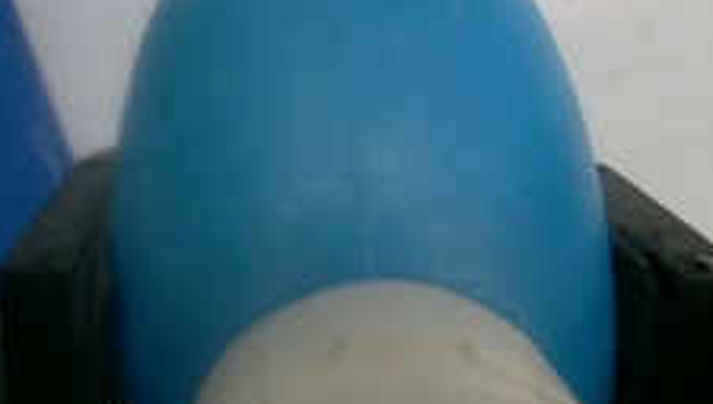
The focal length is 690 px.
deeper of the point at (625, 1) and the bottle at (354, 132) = The point at (625, 1)
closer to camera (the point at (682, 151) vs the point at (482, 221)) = The point at (482, 221)
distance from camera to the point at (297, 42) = 7.7 cm
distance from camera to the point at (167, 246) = 7.5 cm
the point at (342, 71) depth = 7.6 cm
